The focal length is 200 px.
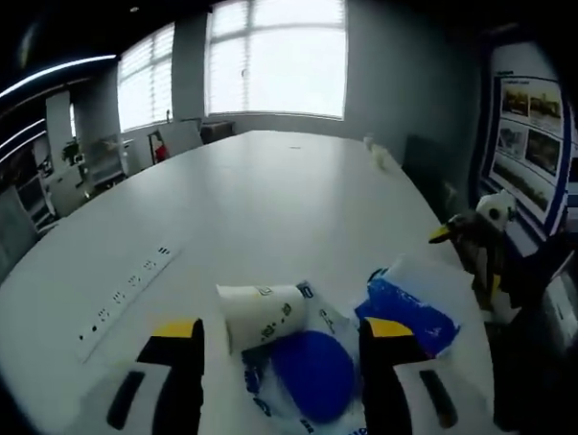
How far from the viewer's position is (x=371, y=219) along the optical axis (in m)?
0.452

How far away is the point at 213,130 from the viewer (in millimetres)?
1949

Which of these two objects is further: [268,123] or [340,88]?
[268,123]

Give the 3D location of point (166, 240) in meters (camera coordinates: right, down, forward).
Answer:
(-0.243, 0.043, 0.348)

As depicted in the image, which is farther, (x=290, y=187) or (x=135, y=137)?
(x=135, y=137)

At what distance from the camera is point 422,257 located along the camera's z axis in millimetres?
338

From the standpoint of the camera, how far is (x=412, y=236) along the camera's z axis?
1.310ft

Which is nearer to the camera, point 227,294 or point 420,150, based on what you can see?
point 227,294

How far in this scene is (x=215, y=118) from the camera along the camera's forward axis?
7.614ft

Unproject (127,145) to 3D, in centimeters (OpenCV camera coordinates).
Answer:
(-244.6, -113.0, 220.7)

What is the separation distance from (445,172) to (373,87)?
45.23 inches

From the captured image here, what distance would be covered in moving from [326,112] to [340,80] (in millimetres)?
422

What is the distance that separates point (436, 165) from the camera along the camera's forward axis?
5.553 ft

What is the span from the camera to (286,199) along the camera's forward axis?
0.515 meters

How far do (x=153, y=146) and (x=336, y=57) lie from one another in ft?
8.838

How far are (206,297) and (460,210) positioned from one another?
186.4cm

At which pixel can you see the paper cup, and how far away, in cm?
(263, 312), 15.7 cm

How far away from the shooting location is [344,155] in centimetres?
99.2
